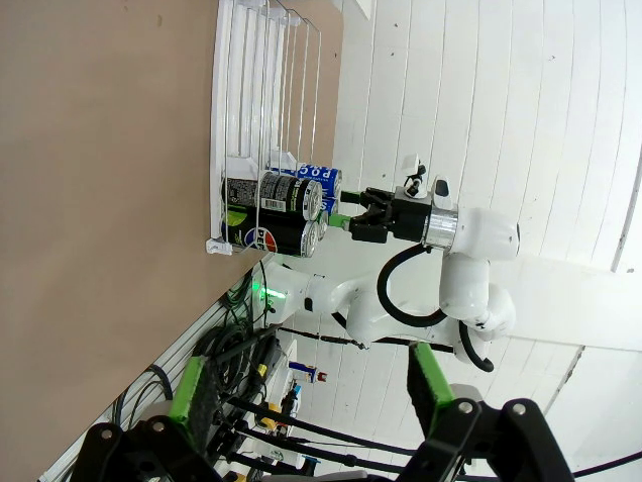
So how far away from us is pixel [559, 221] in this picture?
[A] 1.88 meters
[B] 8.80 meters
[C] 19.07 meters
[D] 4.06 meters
A

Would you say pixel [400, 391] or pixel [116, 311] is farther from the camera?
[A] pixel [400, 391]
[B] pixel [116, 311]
A

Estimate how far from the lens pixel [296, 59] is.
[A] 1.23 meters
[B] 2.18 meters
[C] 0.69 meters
C

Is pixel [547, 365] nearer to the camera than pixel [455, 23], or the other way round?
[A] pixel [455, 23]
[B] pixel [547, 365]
A

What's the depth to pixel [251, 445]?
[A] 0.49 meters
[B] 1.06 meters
B

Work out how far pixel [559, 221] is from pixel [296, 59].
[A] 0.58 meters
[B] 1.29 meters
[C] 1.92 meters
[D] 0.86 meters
C

